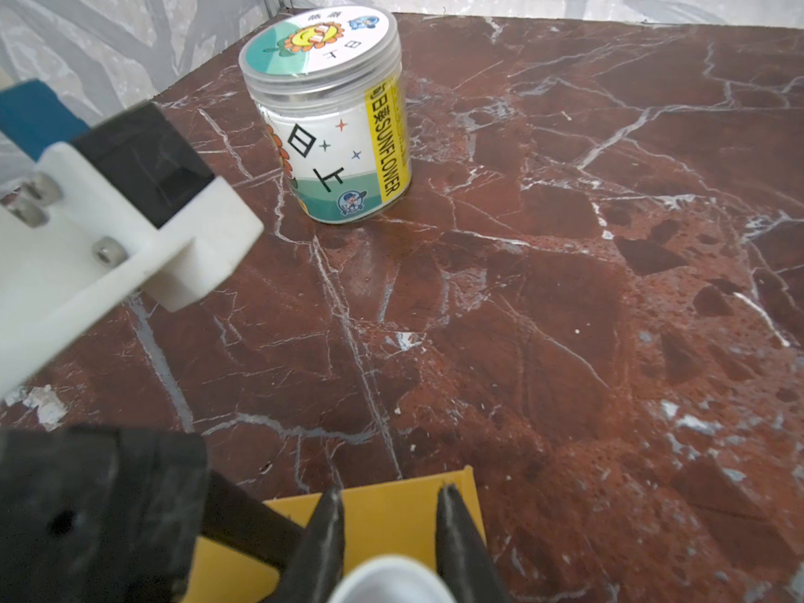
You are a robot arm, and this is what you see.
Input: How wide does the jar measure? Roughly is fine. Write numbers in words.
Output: Seven centimetres.
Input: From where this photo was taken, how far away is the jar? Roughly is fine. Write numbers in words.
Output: Nineteen centimetres.
